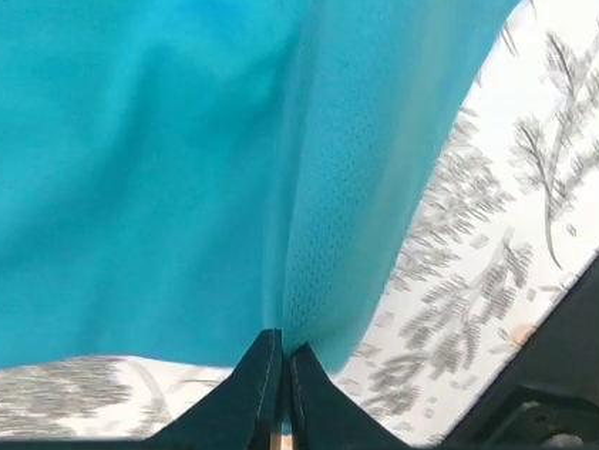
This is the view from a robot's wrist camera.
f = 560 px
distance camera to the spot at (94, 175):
7 inches
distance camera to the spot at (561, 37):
7 inches
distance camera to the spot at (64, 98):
6 inches
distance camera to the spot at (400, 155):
6 inches
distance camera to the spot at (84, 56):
6 inches
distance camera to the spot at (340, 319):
6 inches
